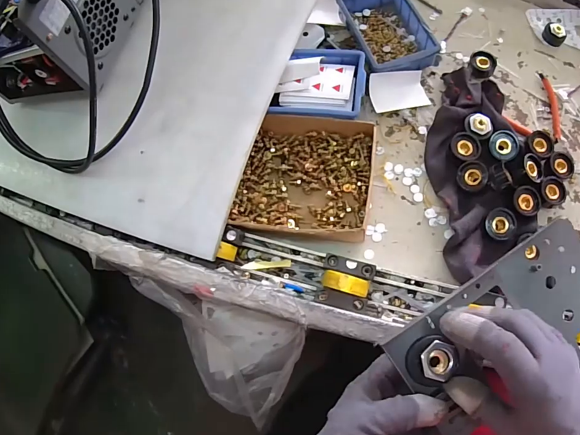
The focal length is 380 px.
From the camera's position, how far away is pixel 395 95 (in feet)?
1.504

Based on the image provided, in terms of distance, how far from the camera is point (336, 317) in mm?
334

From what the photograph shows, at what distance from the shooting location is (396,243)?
422 millimetres

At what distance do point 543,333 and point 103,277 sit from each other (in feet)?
3.750

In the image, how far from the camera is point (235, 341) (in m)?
0.541

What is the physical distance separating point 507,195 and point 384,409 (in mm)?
300

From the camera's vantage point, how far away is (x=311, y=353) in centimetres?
53.5

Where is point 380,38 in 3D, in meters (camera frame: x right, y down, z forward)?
(0.114, -0.253, 0.478)

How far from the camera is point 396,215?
42.9 cm

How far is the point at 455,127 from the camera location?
0.434m

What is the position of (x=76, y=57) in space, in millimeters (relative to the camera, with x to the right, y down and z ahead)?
(-279, -197, 391)

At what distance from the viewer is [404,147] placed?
0.450 metres

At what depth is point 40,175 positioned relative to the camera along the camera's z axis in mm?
438

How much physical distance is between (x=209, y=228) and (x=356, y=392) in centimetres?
21.5

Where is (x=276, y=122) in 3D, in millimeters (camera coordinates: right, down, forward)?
(-20, -117, 461)
